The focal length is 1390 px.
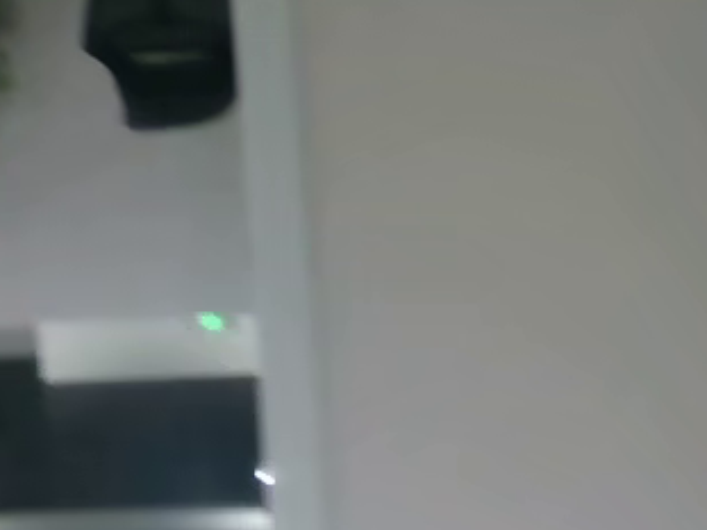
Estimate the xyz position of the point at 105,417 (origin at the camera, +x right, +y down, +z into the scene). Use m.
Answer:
(-0.681, 0.419, 3.977)

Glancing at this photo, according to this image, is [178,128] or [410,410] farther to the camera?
[178,128]

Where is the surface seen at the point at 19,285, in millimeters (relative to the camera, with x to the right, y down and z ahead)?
(-931, 53, 4030)

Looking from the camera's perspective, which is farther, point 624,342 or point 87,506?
point 87,506

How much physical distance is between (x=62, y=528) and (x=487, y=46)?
9.683 feet

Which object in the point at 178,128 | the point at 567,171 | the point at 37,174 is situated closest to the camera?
the point at 567,171

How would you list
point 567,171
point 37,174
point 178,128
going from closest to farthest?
point 567,171
point 178,128
point 37,174

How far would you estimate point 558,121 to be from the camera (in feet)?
4.471

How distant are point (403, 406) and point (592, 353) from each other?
0.203 m

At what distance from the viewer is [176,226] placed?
3882 mm

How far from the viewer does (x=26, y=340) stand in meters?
4.025

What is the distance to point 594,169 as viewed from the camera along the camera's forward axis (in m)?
1.357

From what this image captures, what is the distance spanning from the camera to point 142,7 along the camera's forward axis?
10.454 ft

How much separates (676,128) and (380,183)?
30.5cm

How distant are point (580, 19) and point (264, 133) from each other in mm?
350

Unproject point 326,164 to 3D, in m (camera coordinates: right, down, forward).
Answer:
(-0.028, -0.103, 1.439)

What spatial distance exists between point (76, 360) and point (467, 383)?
2730mm

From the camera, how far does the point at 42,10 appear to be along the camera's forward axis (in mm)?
3932

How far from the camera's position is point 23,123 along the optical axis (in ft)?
13.066

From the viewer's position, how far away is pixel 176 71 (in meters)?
3.356

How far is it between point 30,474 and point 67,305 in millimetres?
486

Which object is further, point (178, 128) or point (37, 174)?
point (37, 174)

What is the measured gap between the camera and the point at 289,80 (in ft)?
4.734
